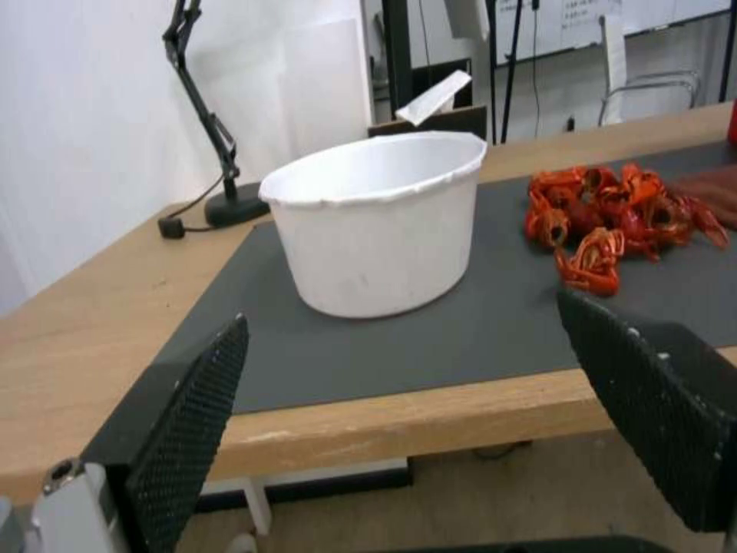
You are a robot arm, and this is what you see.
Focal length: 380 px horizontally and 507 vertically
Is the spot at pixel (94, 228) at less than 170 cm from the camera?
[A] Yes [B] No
[A]
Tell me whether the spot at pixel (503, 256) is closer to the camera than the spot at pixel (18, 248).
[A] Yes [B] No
[A]
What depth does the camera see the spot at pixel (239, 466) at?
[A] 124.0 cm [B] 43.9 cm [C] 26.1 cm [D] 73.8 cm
[C]
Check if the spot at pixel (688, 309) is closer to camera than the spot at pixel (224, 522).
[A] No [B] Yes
[B]
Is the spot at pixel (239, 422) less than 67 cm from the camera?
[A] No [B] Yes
[B]
